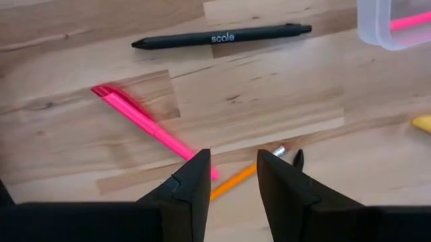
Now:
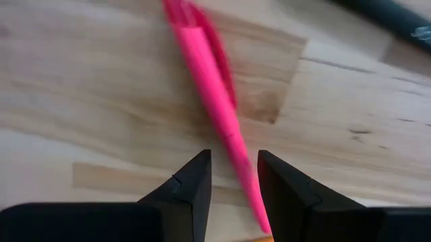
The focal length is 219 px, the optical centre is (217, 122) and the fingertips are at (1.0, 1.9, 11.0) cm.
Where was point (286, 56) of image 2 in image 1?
[163, 81]
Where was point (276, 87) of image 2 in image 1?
[168, 98]
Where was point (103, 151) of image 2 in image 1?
[105, 168]
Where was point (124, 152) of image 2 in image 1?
[115, 165]
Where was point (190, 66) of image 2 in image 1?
[119, 110]
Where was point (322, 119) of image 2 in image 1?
[206, 101]
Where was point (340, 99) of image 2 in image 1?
[207, 87]
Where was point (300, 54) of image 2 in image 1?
[169, 77]
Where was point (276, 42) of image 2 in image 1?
[153, 78]
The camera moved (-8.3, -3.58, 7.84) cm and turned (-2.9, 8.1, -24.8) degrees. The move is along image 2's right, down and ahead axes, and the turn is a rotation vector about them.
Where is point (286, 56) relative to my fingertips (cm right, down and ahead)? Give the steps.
In image 1: (163, 81)
Lens distortion: small
Corrected for the turn = (163, 81) rotated by (2.9, -8.1, 24.8) degrees = (155, 41)
Parallax in x = 155 - 286 = -131 px
Pixels from centre = 155 - 217 = -62 px
Depth = (focal length * move right - pixels from centre * move ahead) / parallax = (219 * (-8.3) - (-62) * 7.84) / (-131) = (-1817.7 - (-486.08)) / (-131) = -1331.62 / (-131) = 10.2 cm
Right of the camera = (x - centre x) * depth / focal length = (286 - 217) * 10.2 / 219 = 3.2 cm
Down from the camera = (y - centre y) * depth / focal length = (56 - 122) * 10.2 / 219 = -3.1 cm
From the fingertips = (right, down, depth) - fingertips = (3.2, -3.1, 10.2) - (1.0, 1.9, 11.0) = (2.2, -5.0, -0.8) cm
Is that point where the fingertips would close? no
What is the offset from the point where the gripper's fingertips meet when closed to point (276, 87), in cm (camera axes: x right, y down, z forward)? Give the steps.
In image 1: (168, 98)
Lens distortion: small
Corrected for the turn = (168, 98) rotated by (2.9, -8.1, 24.8) degrees = (153, 60)
Parallax in x = 153 - 276 = -123 px
Pixels from centre = 153 - 217 = -64 px
Depth = (focal length * move right - pixels from centre * move ahead) / parallax = (219 * (-8.3) - (-64) * 7.84) / (-123) = (-1817.7 - (-501.76)) / (-123) = -1315.94 / (-123) = 10.7 cm
Right of the camera = (x - centre x) * depth / focal length = (276 - 217) * 10.7 / 219 = 2.9 cm
Down from the camera = (y - centre y) * depth / focal length = (87 - 122) * 10.7 / 219 = -1.7 cm
From the fingertips = (right, down, depth) - fingertips = (2.9, -1.7, 10.7) - (1.0, 1.9, 11.0) = (1.9, -3.6, -0.3) cm
Is that point where the fingertips would close? no
